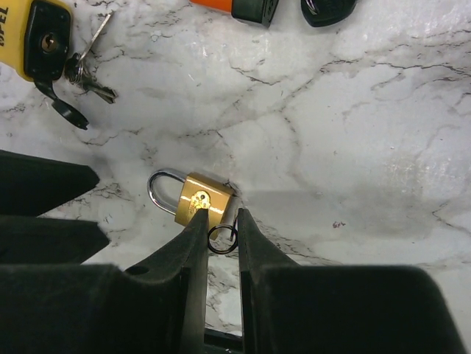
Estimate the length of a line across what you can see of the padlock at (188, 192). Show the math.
Actual size: about 3.7 cm
Endpoints: (176, 222), (197, 173)
Size in pixels = sqrt((197 - 176)^2 + (222 - 173)^2) = 53 px
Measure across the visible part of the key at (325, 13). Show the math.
Actual size: about 2.1 cm
Endpoints: (303, 13), (350, 13)
Size in pixels = 350 - 303 = 47 px
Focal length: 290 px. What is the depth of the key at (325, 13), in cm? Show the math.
Depth = focal length * actual size / size in pixels = 290 * 2.1 / 47 = 13.0 cm
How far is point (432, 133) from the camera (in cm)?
14.5
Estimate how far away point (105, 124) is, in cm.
19.9
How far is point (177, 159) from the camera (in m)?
0.191
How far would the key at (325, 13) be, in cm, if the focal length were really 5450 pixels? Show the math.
Depth = focal length * actual size / size in pixels = 5450 * 2.1 / 47 = 243.5 cm
